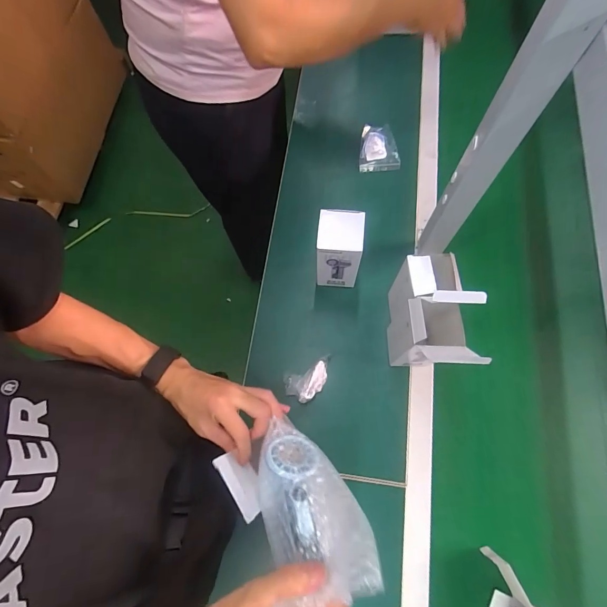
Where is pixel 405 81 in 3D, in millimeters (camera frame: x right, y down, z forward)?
(241, -522, 850)

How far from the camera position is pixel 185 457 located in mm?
419

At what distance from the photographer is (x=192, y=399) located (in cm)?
41.0

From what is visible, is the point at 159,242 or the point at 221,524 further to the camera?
the point at 159,242

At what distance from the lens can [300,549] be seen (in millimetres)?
314

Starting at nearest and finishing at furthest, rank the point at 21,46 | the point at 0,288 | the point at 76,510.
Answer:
the point at 76,510 < the point at 0,288 < the point at 21,46

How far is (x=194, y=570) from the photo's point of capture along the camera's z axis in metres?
0.426

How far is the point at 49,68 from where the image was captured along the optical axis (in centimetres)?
127.6

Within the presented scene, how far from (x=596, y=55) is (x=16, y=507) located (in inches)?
22.50

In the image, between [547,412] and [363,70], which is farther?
[363,70]

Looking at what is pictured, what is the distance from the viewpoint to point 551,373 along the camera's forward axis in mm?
699

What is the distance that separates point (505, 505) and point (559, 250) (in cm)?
47.4

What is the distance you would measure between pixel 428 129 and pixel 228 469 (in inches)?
33.70

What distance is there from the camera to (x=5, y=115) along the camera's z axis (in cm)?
137.8

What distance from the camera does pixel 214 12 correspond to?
56.2 centimetres

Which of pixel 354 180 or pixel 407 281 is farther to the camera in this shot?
pixel 354 180

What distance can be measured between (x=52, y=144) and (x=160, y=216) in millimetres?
508

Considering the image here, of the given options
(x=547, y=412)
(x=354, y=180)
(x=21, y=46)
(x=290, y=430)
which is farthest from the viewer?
(x=21, y=46)

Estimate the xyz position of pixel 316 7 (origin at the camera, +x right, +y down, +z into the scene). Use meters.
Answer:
(0.017, -0.385, 0.471)

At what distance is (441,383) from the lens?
31.34 inches

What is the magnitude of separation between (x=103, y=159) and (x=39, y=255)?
61.31 inches

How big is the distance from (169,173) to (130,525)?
5.584 feet

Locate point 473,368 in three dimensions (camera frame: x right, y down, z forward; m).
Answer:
(0.365, 0.139, 0.775)
